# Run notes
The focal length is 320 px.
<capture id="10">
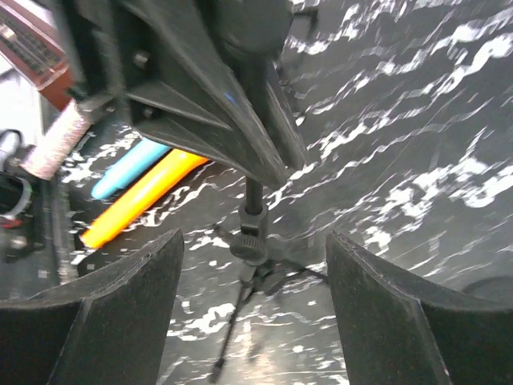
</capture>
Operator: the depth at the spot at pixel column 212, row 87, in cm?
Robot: 11.7
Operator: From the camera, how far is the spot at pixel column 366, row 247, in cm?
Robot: 34.5
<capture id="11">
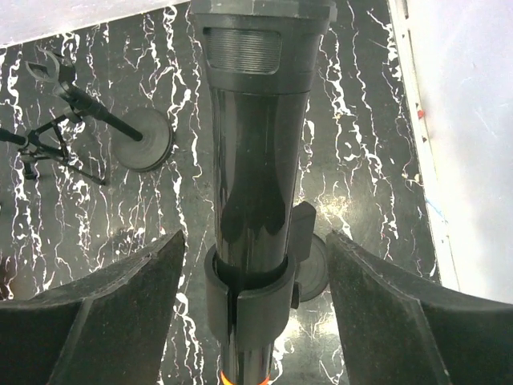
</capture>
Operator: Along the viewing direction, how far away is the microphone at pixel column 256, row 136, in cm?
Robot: 11.0
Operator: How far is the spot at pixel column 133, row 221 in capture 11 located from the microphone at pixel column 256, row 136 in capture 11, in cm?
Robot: 48.8
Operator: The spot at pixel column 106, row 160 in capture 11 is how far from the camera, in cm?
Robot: 56.9
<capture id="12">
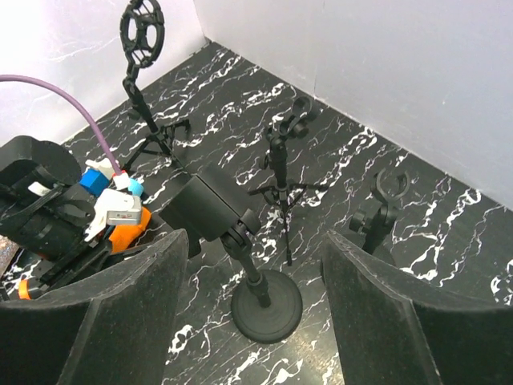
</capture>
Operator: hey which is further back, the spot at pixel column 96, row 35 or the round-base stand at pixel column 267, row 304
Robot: spot at pixel column 96, row 35
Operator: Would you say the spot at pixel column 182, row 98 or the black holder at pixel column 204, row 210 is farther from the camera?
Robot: spot at pixel column 182, row 98
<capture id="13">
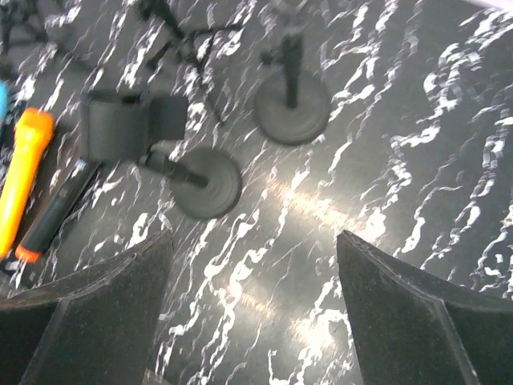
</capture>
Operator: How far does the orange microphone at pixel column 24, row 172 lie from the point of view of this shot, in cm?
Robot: 48.3
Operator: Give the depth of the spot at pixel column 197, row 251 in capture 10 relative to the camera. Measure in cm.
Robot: 39.7
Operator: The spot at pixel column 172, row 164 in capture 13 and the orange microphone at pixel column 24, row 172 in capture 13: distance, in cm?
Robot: 31.4
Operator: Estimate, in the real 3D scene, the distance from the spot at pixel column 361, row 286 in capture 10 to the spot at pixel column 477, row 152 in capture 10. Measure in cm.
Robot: 33.5
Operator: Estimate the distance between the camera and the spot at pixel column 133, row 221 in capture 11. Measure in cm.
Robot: 54.4
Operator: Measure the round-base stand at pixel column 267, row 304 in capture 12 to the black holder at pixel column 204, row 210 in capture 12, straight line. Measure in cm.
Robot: 31.8
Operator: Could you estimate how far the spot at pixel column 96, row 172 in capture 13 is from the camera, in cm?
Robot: 50.1
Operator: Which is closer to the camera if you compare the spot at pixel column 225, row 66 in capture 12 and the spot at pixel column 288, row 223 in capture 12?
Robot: spot at pixel column 288, row 223 in capture 12
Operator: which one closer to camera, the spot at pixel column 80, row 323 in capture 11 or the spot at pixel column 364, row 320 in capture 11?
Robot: spot at pixel column 80, row 323 in capture 11
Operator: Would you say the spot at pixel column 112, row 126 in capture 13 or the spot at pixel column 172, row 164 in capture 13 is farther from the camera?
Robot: spot at pixel column 172, row 164 in capture 13
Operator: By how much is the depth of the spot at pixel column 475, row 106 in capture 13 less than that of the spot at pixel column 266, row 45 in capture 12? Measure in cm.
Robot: 28.2
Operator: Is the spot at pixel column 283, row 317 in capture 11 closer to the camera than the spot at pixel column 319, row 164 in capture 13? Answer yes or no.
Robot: Yes
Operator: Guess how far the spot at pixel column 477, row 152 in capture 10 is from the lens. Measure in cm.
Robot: 34.6
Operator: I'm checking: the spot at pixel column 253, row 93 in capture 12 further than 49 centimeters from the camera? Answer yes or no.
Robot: Yes
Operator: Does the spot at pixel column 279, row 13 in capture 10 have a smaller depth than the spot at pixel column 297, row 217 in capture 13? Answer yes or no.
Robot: Yes
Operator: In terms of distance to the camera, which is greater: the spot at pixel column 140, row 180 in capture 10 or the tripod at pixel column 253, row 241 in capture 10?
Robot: spot at pixel column 140, row 180 in capture 10
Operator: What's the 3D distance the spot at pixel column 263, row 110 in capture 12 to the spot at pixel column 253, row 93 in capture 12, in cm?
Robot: 6.1
